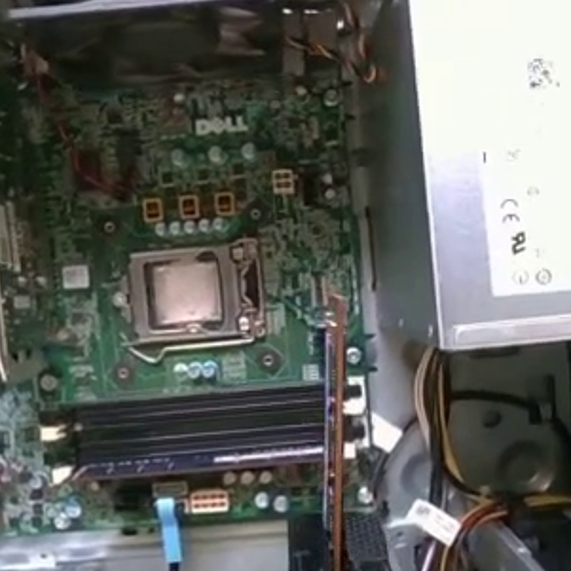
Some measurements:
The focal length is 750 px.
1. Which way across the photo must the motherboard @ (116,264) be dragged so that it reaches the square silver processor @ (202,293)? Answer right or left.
right
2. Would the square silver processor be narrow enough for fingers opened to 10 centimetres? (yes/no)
yes
